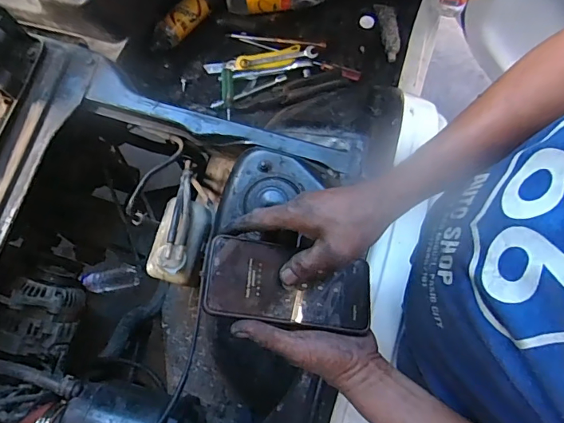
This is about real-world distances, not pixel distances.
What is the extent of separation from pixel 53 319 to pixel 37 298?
0.042 meters

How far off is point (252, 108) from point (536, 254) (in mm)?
644

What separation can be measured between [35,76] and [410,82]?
0.693 m

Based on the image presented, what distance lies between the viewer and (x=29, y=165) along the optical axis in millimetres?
628

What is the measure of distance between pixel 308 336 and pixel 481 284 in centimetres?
16.3

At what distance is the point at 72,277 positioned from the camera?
2.341ft

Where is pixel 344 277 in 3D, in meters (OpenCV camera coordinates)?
(0.063, 0.067, 0.456)

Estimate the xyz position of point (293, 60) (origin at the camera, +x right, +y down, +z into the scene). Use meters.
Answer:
(0.022, -0.298, 0.877)

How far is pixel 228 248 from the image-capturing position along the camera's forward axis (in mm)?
434

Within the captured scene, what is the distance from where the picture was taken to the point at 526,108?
0.389 meters

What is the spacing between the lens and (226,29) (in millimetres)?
919

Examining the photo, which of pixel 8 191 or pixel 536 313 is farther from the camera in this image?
pixel 8 191

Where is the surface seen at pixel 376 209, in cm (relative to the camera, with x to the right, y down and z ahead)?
(8.5, -0.2, 40.8)

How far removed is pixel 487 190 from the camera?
1.205 feet

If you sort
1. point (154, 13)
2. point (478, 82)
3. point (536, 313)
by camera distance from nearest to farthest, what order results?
point (536, 313)
point (154, 13)
point (478, 82)

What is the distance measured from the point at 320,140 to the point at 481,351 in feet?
1.249

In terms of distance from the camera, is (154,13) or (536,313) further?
(154,13)

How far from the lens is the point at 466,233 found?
1.196 ft

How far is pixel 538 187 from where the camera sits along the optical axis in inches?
12.35

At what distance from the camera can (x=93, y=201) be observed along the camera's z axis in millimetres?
956

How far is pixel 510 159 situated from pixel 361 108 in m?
0.344

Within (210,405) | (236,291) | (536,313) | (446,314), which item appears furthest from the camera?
(210,405)
